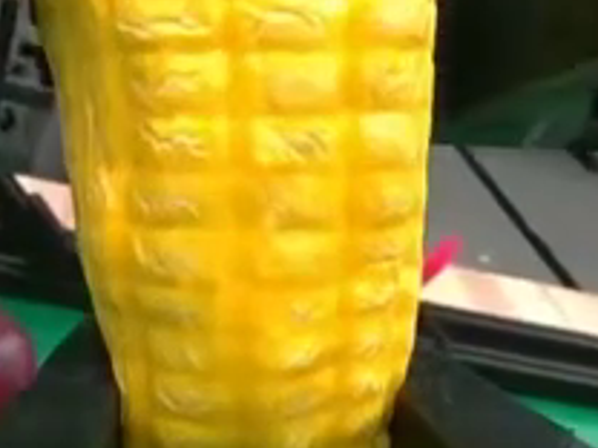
distance from camera to the spot at [530, 417]? (in millimetres) Return JSON. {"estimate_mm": 82}
What is the depth value of the spot at [182, 4]? (in millimetres) Return JSON. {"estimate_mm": 79}
What is the distance between the camera and the spot at [481, 168]? (in millimetres) Return JSON. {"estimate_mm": 3866}
Say how far the spot at [596, 262] is from the spot at [182, 4]. (in millimetres) Return JSON. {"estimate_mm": 3408}
Find the depth of the spot at [84, 176]. (in millimetres) Return JSON. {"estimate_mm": 86}
The spot at [484, 357] or the spot at [596, 262]: which one is farther away from the camera? Return JSON. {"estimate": "spot at [596, 262]"}
i need the depth for the spot at [245, 225]
(in millimetres) Return JSON. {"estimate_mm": 83}
